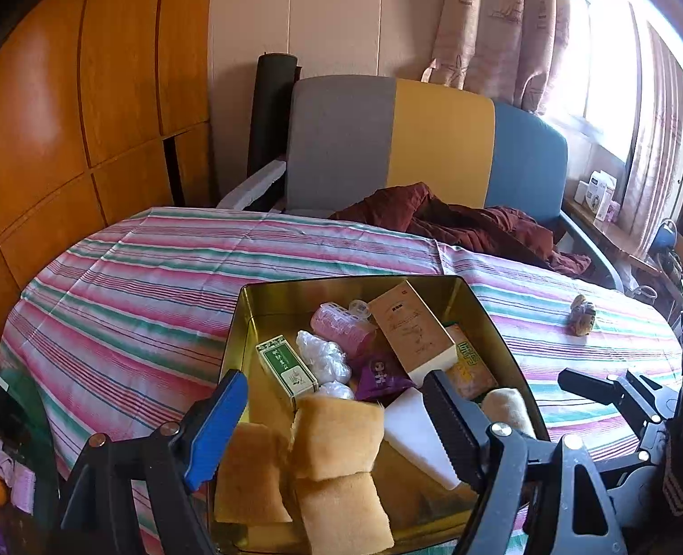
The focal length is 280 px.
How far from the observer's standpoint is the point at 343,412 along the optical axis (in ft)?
0.55

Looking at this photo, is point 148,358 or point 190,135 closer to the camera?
point 148,358

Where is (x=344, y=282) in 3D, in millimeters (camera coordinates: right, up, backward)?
(4, -6, -326)

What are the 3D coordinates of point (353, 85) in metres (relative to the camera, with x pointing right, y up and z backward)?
(0.047, 0.702, -0.833)

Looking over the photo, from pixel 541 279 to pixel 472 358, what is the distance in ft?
1.09

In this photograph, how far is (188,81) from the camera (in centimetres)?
86.1

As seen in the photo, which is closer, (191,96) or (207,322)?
(207,322)

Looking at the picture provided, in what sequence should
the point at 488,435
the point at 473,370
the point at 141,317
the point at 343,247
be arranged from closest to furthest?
the point at 488,435
the point at 473,370
the point at 141,317
the point at 343,247

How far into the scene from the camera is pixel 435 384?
4.06 inches

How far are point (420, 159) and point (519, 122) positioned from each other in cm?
45.6

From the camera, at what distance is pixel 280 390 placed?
0.23 meters

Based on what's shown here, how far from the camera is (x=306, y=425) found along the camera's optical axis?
0.16 m

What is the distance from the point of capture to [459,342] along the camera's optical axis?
0.29 m

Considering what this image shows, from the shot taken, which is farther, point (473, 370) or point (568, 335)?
point (568, 335)

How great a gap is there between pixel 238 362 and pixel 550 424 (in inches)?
14.19

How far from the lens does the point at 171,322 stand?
31.9 cm

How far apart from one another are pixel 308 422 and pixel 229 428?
7.8 centimetres

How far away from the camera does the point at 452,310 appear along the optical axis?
0.35 metres

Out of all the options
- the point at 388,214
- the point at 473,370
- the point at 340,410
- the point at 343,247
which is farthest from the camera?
the point at 388,214

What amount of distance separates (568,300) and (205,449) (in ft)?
1.96

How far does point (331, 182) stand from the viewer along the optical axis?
98.5 centimetres

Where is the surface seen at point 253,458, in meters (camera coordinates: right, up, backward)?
(-0.060, -0.123, -0.153)

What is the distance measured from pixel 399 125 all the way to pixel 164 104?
917 millimetres
